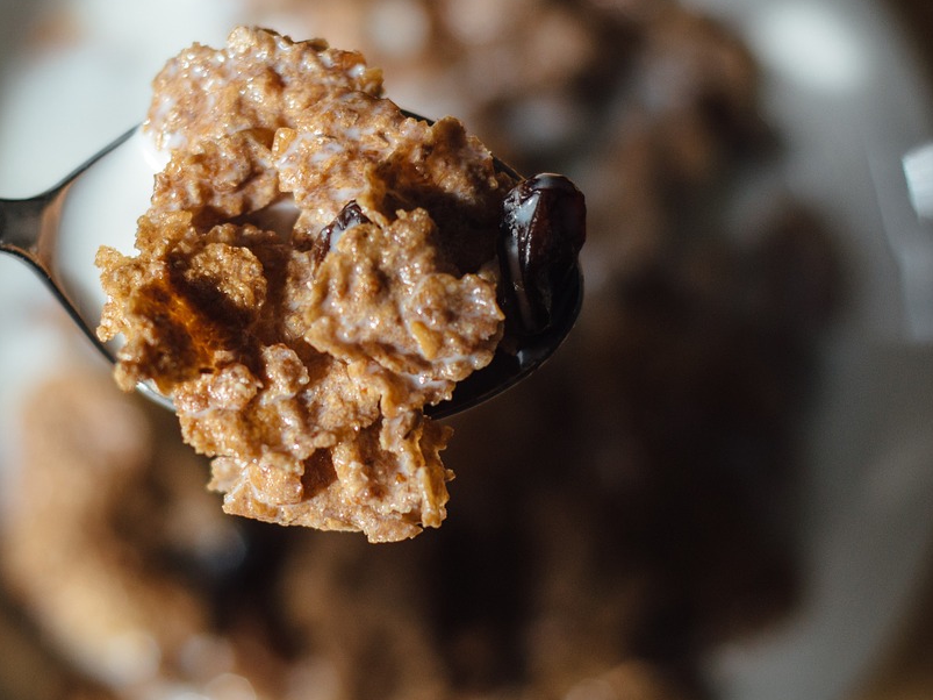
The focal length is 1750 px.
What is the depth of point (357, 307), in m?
0.159
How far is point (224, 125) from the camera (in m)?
0.169
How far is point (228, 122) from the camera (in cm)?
16.9
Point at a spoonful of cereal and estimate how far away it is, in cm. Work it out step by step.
Position in the image: (329, 283)
Endpoints: (227, 41), (436, 523)
Span in the image = sqrt((436 - 227)^2 + (523 - 41)^2) = 525 px
Physical span: about 4.9 cm
Depth = focal length * physical span / span in the image = 1750 * 4.9 / 525 = 16.3 cm
